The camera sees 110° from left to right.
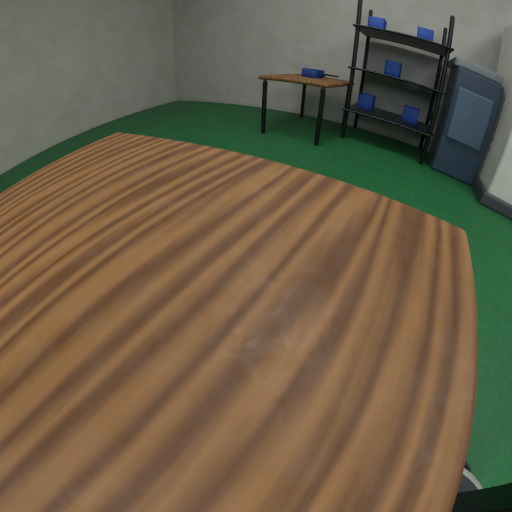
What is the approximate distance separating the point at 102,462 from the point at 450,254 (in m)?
0.578

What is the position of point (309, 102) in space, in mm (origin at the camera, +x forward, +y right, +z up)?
(4159, 957, 2747)

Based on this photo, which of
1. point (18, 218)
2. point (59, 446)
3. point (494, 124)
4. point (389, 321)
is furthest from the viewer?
point (494, 124)

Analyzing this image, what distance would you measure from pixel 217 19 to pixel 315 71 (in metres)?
2.942

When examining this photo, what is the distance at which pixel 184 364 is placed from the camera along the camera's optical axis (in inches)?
9.89

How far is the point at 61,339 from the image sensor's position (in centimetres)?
25.4

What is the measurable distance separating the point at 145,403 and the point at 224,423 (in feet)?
0.260

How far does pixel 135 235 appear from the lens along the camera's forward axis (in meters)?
0.402

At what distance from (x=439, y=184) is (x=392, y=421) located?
10.613 feet

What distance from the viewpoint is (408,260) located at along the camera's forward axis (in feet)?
1.241

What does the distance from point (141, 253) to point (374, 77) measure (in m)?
4.586

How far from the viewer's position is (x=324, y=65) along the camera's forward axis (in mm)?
3589

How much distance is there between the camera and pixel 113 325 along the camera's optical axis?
0.278 meters

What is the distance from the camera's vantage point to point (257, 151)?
108.65 inches

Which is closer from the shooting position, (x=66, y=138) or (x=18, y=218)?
(x=18, y=218)

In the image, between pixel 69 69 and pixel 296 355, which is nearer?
pixel 296 355

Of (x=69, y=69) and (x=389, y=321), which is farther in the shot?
(x=69, y=69)

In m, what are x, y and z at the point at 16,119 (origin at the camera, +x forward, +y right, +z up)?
(2.619, -3.832, 2.184)

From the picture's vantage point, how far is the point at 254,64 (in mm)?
4158

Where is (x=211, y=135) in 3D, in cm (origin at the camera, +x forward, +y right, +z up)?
(319.3, -57.9, 156.8)

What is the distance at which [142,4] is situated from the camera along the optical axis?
3.304 meters

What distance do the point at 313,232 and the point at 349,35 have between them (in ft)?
15.019

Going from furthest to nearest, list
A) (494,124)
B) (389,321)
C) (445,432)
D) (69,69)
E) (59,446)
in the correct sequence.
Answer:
(69,69) → (494,124) → (389,321) → (445,432) → (59,446)
